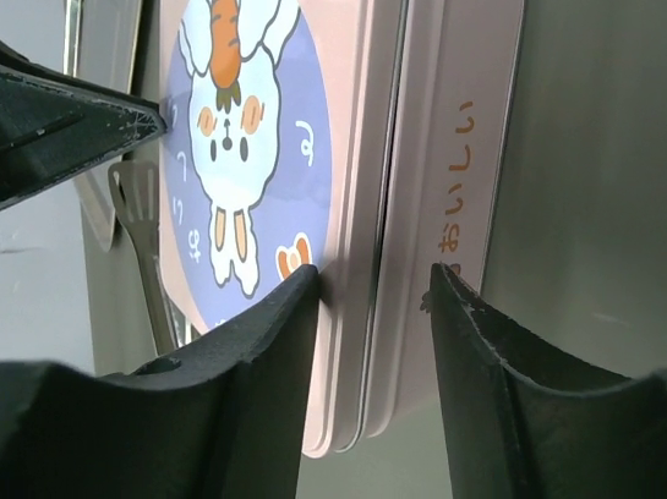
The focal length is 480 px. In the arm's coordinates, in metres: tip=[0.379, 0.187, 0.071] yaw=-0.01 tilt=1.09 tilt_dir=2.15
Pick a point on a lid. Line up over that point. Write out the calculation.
Lid: at (282, 12)
Going straight down, the gripper lands at: (374, 274)
Gap right in the picture ≈ -0.027 m
Gap up in the picture ≈ 0.082 m
Picture right, in the arm's axes = (cos(yaw), sin(yaw)) = (cos(-0.01), sin(-0.01)) = (1.000, -0.010)
Picture up, in the arm's axes = (-sin(yaw), cos(yaw)) = (0.010, 1.000)
Move = gap right × picture right + gap up × picture up = -0.027 × (1.000, -0.010) + 0.082 × (0.010, 1.000) = (-0.026, 0.082) m
New position = tip + move = (0.379, 0.187) + (-0.026, 0.082) = (0.353, 0.269) m
Distance to move = √((-0.026)² + 0.082²) = 0.086 m
Lined up already (within 0.02 m)? 0.086 ≥ 0.02, so no
